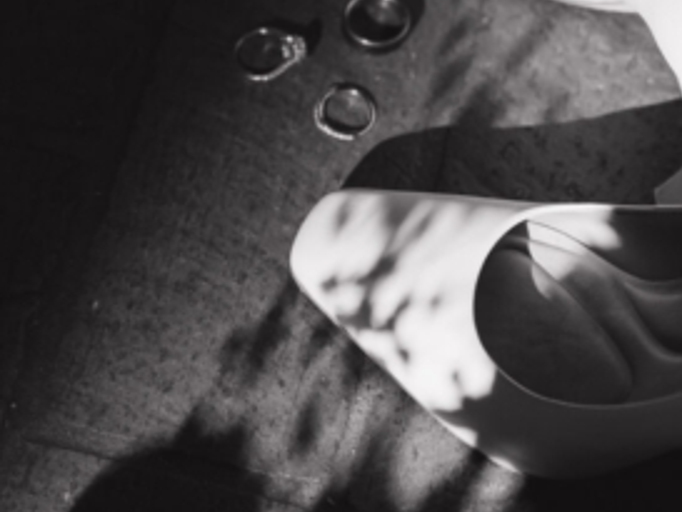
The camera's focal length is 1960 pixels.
### width of the wedding ring @ 268,53 (cm)? Round it. Just the number.
2

### Depth reading at the wedding ring @ 268,53 (cm)? Round it. Just the number.
61

